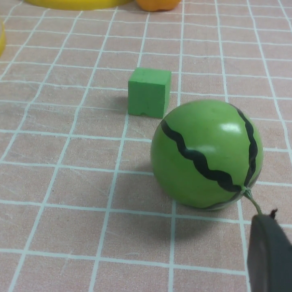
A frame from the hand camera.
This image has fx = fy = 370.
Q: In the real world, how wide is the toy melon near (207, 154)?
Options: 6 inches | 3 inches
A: 3 inches
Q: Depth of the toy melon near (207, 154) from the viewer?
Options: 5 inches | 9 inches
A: 9 inches
